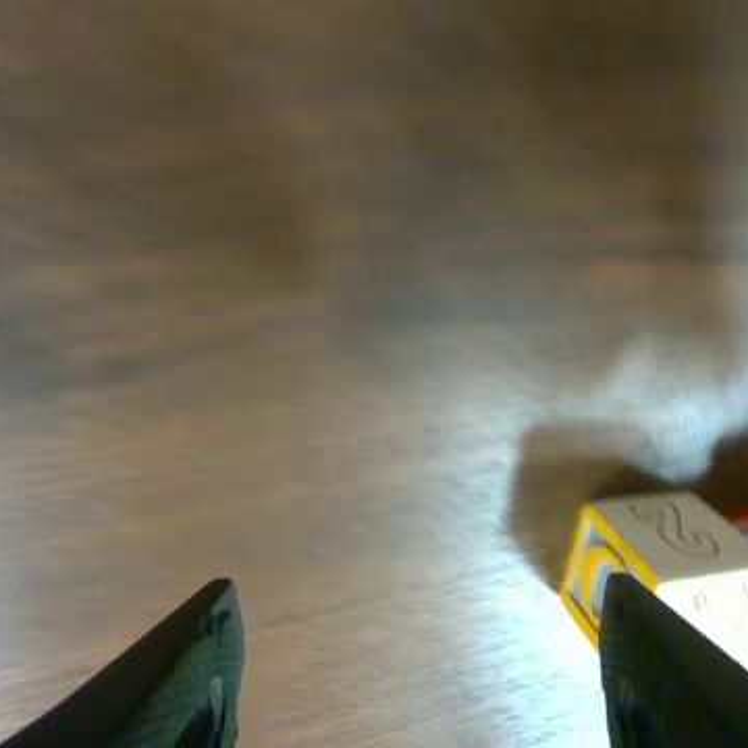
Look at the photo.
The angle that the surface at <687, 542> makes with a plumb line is 2°.
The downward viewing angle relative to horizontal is 62°.
